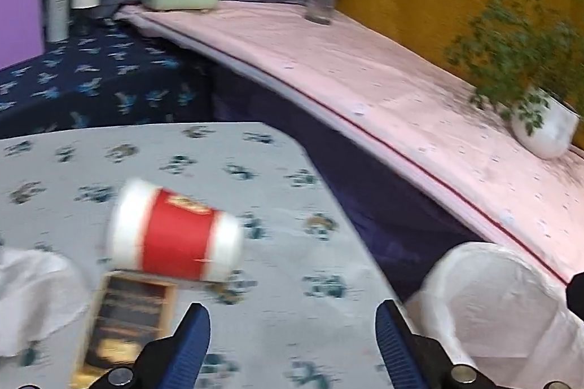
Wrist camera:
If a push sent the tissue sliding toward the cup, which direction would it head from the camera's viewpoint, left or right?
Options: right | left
right
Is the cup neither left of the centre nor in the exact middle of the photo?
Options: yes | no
no
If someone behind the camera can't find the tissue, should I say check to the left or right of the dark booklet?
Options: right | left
left
